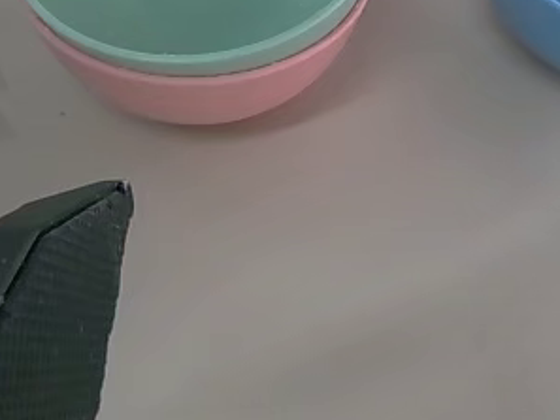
what is distance between the pink bowl located at (206, 87) and the spot at pixel (432, 289)
Approximately 10.7 cm.
Depth check: is the pink bowl located at (206, 87) in front of the spot at pixel (298, 112) from the camera's point of view? True or false?
True.
Which of the spot at pixel (119, 242) and the spot at pixel (477, 409) is the camera farther from?
The spot at pixel (477, 409).
